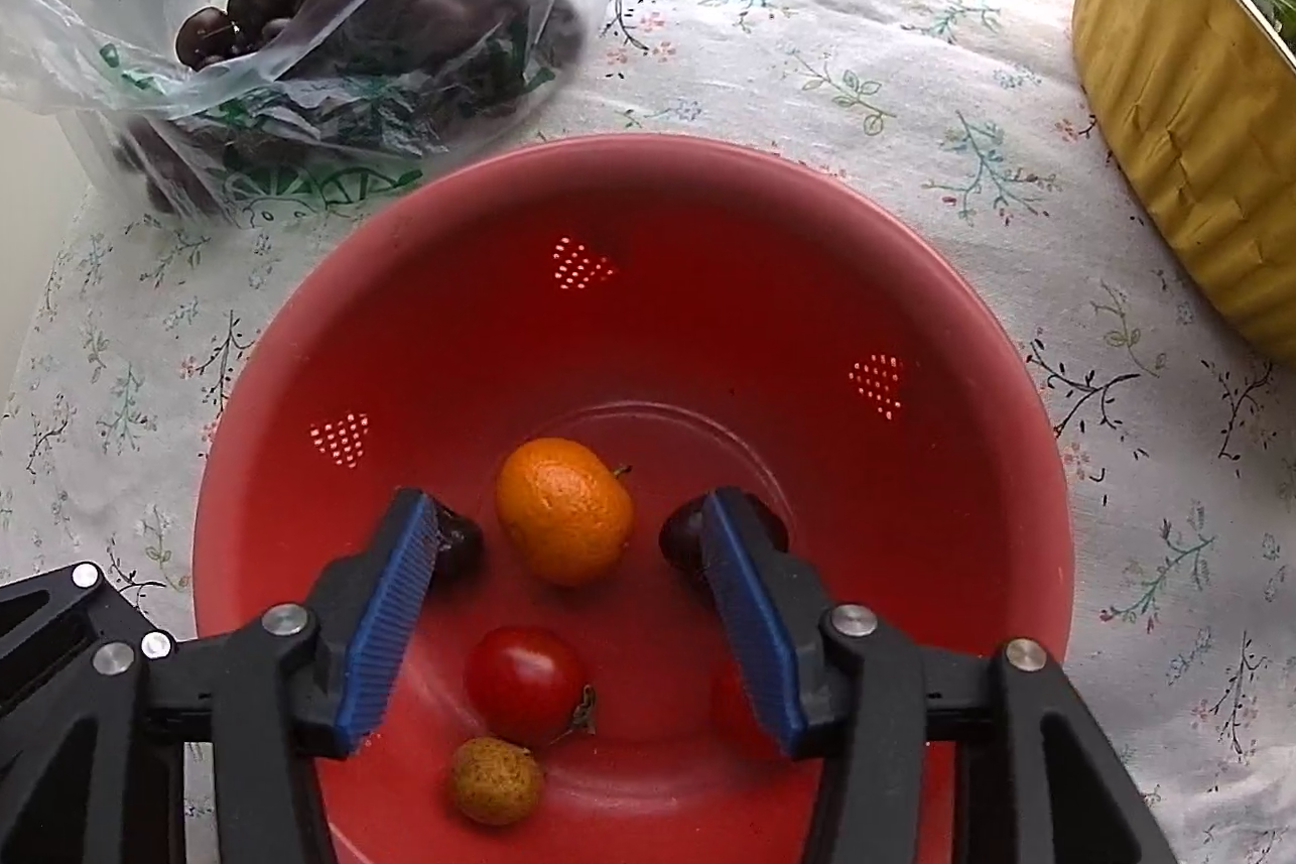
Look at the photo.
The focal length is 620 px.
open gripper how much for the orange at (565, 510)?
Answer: 1.2 inches.
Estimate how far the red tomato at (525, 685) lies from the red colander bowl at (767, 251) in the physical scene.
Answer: 4.6 inches.
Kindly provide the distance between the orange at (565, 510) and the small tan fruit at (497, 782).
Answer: 2.8 inches.
